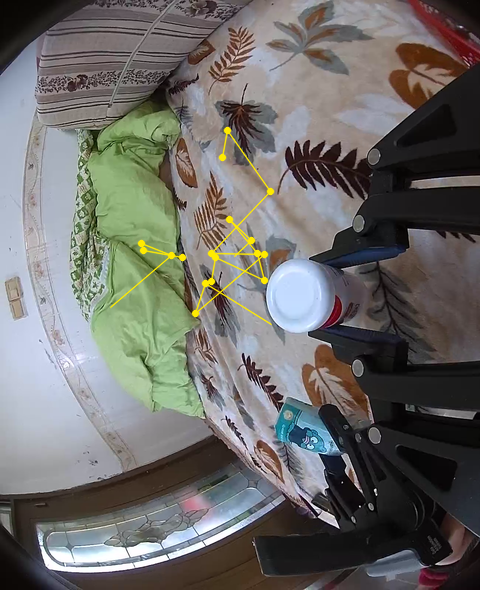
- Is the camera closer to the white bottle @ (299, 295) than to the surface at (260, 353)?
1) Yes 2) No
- 1
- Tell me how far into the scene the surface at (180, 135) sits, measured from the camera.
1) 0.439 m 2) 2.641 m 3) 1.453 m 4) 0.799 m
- 1
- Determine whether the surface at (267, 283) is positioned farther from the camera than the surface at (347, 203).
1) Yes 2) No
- 1
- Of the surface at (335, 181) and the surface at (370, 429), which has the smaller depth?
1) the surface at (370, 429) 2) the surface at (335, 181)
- 1
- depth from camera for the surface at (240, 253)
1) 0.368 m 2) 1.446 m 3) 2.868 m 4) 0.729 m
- 1
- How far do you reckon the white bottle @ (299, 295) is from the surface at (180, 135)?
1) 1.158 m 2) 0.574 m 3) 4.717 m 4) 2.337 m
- 2
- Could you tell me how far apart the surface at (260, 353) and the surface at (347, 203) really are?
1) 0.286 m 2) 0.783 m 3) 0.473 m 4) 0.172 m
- 1
